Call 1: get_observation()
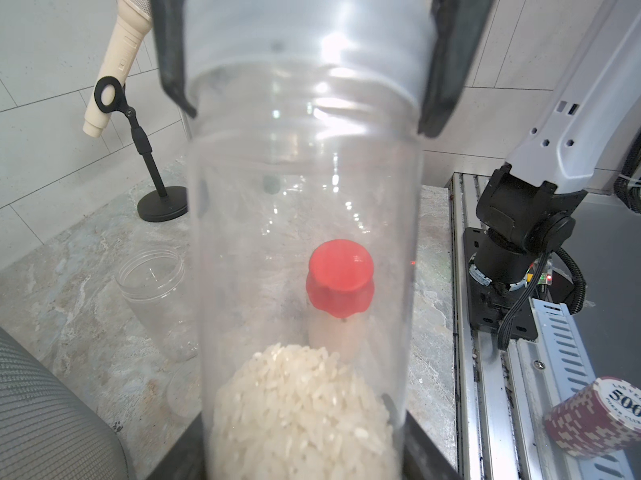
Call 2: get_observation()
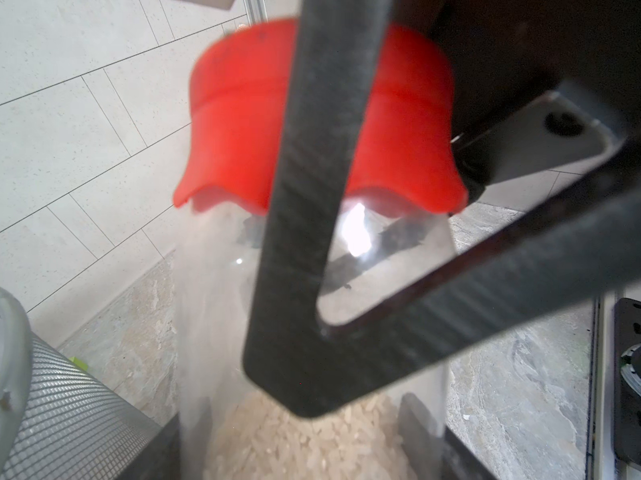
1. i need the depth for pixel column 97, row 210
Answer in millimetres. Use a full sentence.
Seen from the camera, pixel column 97, row 210 lies at a depth of 478 mm.
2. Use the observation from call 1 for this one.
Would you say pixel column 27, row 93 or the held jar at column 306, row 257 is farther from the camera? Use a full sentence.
Looking at pixel column 27, row 93 and the held jar at column 306, row 257, the one further back is pixel column 27, row 93.
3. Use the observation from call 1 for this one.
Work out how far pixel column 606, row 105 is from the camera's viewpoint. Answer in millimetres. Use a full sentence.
The photo places pixel column 606, row 105 at a depth of 250 mm.
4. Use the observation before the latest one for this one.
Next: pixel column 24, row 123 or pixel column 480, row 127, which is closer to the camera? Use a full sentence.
From the camera's viewpoint, the closer of pixel column 24, row 123 and pixel column 480, row 127 is pixel column 24, row 123.
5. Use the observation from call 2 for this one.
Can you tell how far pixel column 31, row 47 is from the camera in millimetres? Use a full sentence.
Pixel column 31, row 47 lies at roughly 367 mm from the camera.
